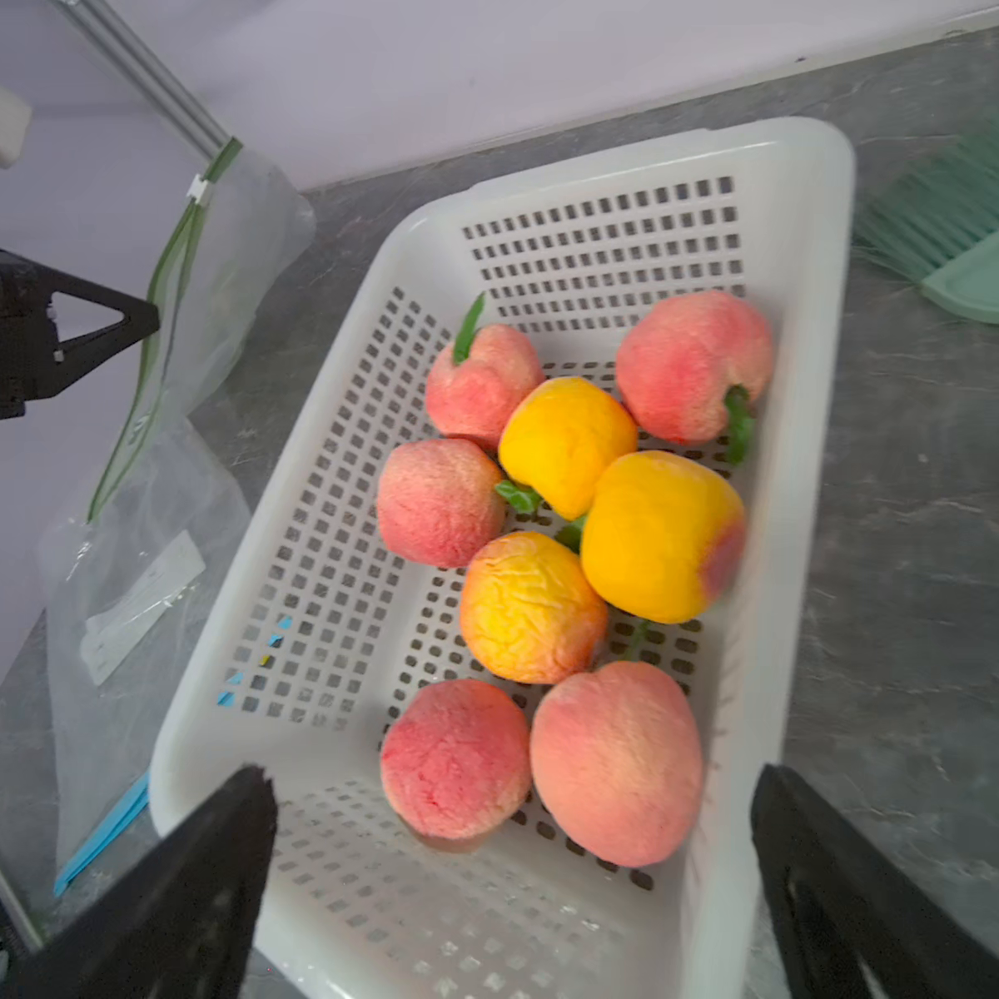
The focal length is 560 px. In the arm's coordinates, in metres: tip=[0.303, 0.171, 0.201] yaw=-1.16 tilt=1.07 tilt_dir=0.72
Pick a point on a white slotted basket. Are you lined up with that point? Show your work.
White slotted basket: pixel (822, 346)
Where the gripper would land if it went straight down: (685, 821)
Gap right in the picture ≈ 0.076 m
Gap up in the picture ≈ 0.133 m
Picture right, in the arm's axes = (cos(yaw), sin(yaw)) = (cos(-1.16), sin(-1.16)) = (0.399, -0.917)
Picture up, in the arm's axes = (-sin(yaw), cos(yaw)) = (0.917, 0.399)
Move = gap right · picture right + gap up · picture up = 0.076 · (0.399, -0.917) + 0.133 · (0.917, 0.399) = (0.152, -0.017) m
Target = tip + move = (0.303, 0.171) + (0.152, -0.017) = (0.455, 0.154) m
Distance to move = √(0.152² + (-0.017)²) = 0.153 m
Lined up (within 0.02 m)? 0.153 ≥ 0.02, so no
